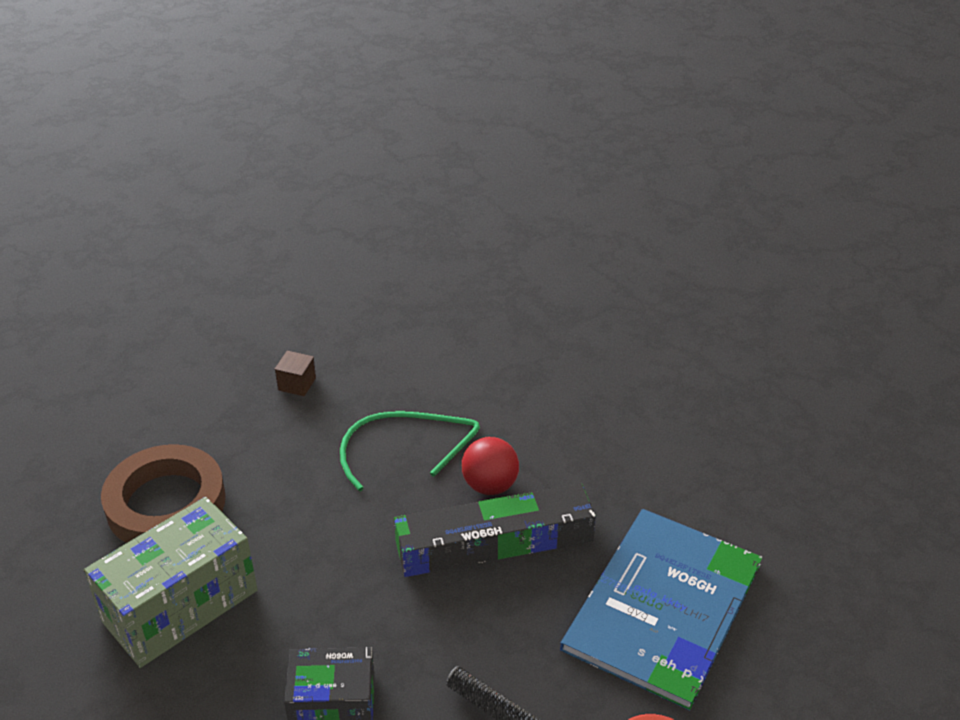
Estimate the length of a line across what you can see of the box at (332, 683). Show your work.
Actual span ≈ 7.1 cm
Endpoints: (286, 683), (373, 683)
Apparent span = 373 − 286 = 87 px
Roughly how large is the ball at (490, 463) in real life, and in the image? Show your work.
Actual span ≈ 5.5 cm
Endpoints: (490, 437), (490, 494)
Apparent span = 494 − 437 = 57 px
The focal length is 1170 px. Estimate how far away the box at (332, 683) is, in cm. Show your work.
Distance = focal length × actual span / apparent span = 1170 × 7.1 / 87 = 95.5 cm
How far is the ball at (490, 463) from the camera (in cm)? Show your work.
Distance = focal length × actual span / apparent span = 1170 × 5.5 / 57 = 112.9 cm
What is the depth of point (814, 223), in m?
1.521
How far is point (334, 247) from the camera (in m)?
1.479
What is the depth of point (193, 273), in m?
1.437
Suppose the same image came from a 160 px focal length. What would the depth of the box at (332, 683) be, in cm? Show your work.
Distance = focal length × actual span / apparent span = 160 × 7.1 / 87 = 13.1 cm
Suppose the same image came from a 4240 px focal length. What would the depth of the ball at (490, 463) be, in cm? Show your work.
Distance = focal length × actual span / apparent span = 4240 × 5.5 / 57 = 409.1 cm
